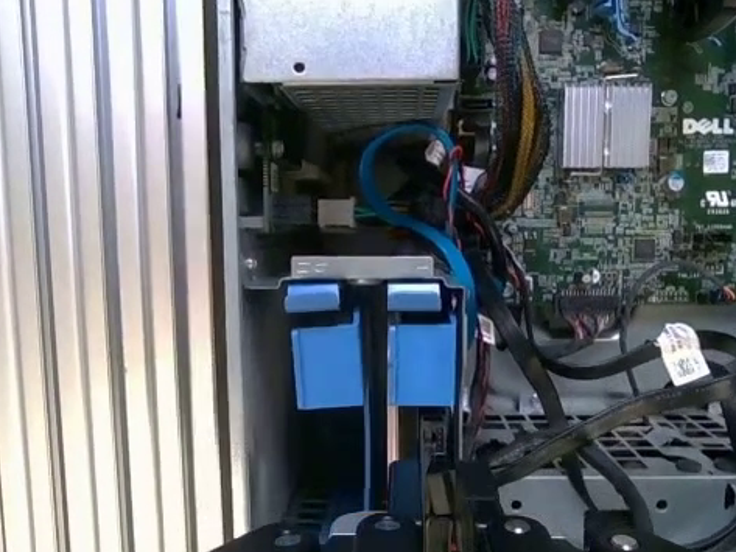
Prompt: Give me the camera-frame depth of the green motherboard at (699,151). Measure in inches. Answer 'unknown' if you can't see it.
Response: 12.2

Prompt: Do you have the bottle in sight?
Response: no

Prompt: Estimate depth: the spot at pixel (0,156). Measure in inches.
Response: 14.0

